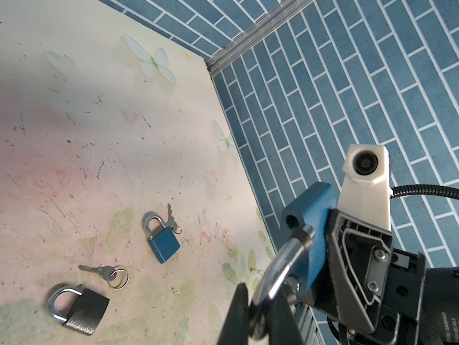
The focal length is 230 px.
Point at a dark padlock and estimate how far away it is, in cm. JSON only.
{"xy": [82, 320], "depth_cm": 22.4}
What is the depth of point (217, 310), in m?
0.383
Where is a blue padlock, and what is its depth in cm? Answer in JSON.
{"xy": [163, 242], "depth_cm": 33.1}
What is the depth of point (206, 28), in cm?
58.9
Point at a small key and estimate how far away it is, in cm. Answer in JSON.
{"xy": [106, 270], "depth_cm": 26.7}
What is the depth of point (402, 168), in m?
0.544
